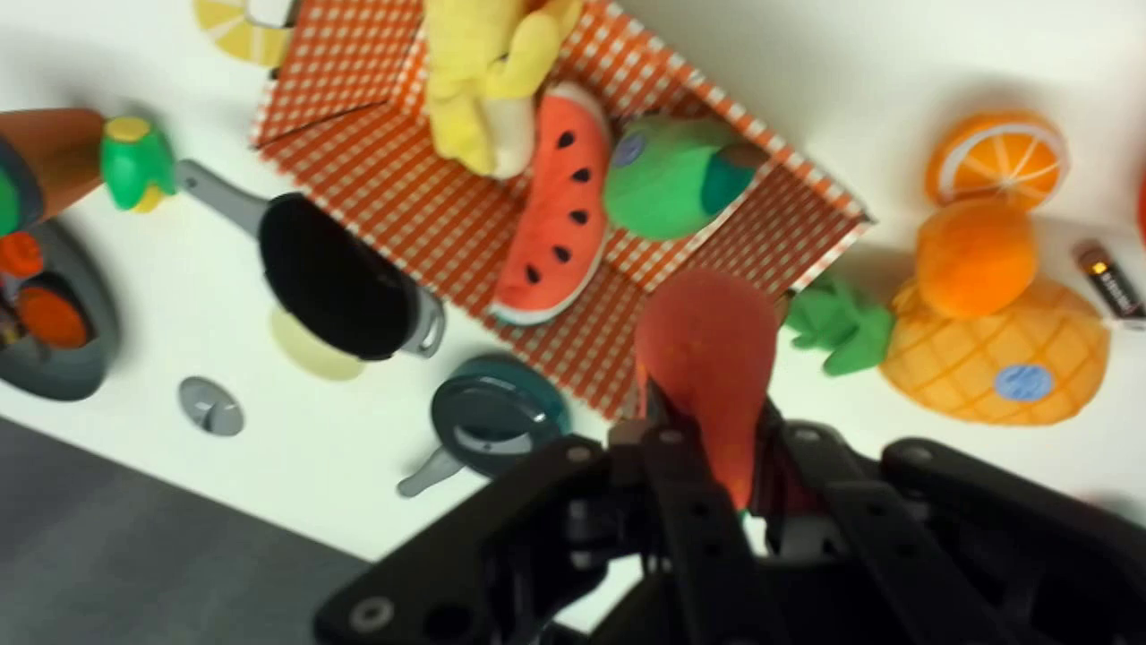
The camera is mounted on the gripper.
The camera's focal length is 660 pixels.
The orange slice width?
~3.7cm
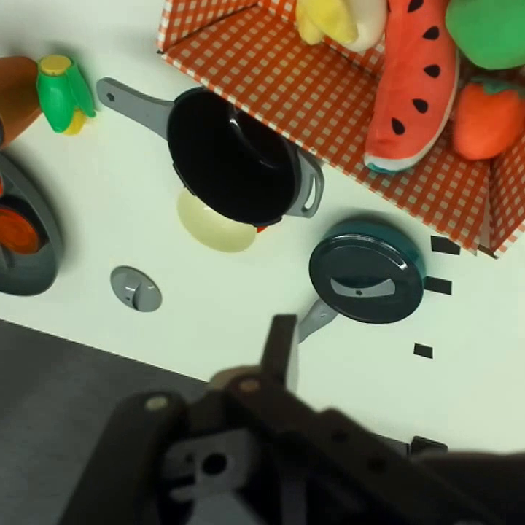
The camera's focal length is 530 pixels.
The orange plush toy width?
~4.8cm
